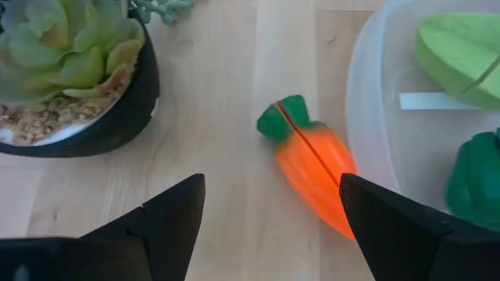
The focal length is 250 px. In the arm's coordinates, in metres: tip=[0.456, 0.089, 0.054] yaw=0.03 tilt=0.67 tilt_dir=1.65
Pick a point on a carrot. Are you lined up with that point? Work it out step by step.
Carrot: pixel (313, 176)
Going straight down, the gripper lands at: (271, 200)
Offset right in the picture: about 0.021 m
Offset up in the picture: about 0.009 m
Picture right, in the arm's axes = (cos(yaw), sin(yaw)) = (cos(0.03), sin(0.03)) = (1.000, 0.030)
Picture up, in the arm's axes = (-sin(yaw), cos(yaw)) = (-0.030, 1.000)
Move = offset right * picture right + offset up * picture up = 0.021 * (1.000, 0.030) + 0.009 * (-0.030, 1.000) = (0.021, 0.010) m
New position = tip + move = (0.456, 0.089) + (0.021, 0.010) = (0.477, 0.099) m
Distance to move = sqrt(0.021^2 + 0.010^2) = 0.023 m
Lined up (within 0.02 m)? 0.023 >= 0.02, so no
